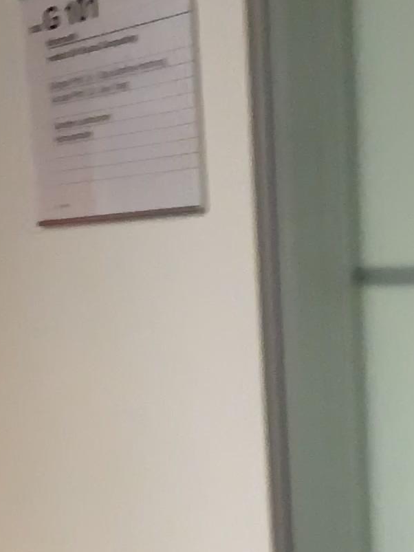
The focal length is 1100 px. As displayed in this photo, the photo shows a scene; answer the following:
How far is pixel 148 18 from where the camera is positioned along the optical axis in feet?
3.09

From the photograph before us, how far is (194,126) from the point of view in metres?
0.92

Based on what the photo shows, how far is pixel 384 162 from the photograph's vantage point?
93 cm

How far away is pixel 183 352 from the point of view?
0.95 meters

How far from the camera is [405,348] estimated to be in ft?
3.06

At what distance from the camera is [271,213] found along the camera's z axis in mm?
880

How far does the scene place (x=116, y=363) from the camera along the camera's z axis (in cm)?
101

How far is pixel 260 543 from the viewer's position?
2.97ft

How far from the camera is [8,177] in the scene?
109 centimetres
